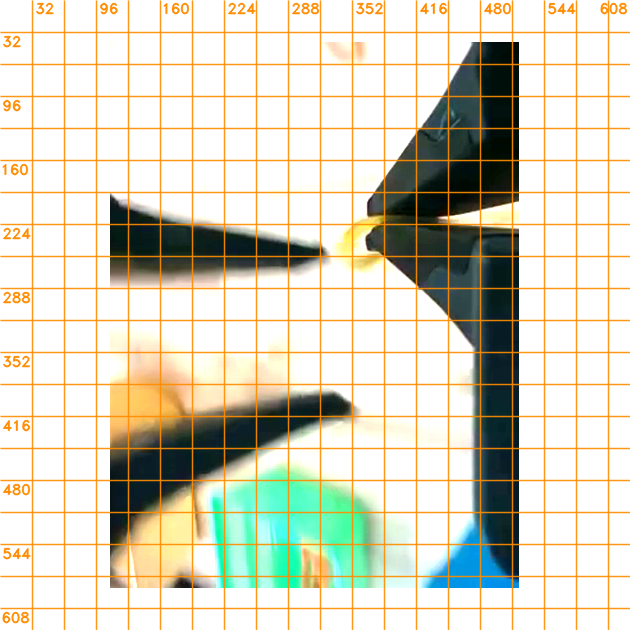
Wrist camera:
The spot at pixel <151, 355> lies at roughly 430 mm from the camera.
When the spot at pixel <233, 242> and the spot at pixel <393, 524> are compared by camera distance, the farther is the spot at pixel <393, 524>.
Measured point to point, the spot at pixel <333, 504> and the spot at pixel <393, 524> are 43 mm apart.
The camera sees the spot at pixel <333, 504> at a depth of 321 mm.
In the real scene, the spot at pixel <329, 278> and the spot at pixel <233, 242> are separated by 185 mm, point to point.
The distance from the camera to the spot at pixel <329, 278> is 288 mm.
